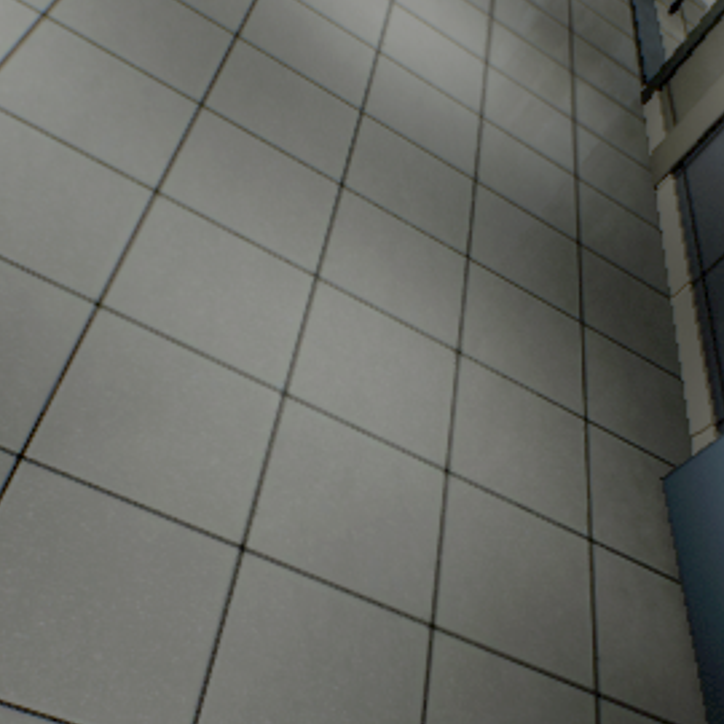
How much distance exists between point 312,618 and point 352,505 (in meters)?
0.35

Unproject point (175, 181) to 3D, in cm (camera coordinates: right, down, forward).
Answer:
(-53, -48, 258)

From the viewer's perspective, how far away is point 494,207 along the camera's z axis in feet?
11.2

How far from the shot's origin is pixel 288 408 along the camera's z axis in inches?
87.2

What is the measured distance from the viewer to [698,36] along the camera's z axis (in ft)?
15.5

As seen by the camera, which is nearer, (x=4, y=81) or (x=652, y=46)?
(x=4, y=81)

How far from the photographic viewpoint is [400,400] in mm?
2451

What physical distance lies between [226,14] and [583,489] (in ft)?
6.87

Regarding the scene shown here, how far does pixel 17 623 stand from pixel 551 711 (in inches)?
49.3

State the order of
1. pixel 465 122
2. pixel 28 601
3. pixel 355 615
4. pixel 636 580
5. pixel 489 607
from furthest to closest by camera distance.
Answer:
pixel 465 122 > pixel 636 580 > pixel 489 607 > pixel 355 615 > pixel 28 601

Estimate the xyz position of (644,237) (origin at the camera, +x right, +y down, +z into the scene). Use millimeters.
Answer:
(1249, -505, 3948)

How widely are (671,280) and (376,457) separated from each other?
6.78 ft

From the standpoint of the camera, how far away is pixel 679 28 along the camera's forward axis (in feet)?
20.5

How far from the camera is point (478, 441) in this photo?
251 centimetres

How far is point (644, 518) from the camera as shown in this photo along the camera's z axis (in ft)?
8.73

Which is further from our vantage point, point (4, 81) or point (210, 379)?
point (4, 81)

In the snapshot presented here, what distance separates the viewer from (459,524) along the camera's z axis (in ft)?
7.38

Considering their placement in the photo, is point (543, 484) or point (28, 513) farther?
point (543, 484)

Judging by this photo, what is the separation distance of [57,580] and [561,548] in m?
1.40

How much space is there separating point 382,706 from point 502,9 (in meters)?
3.94

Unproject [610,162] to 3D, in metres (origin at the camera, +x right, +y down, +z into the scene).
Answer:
(1.16, -0.88, 4.26)

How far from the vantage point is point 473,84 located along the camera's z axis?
13.2ft

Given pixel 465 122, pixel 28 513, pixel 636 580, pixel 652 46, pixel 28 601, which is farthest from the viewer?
pixel 652 46
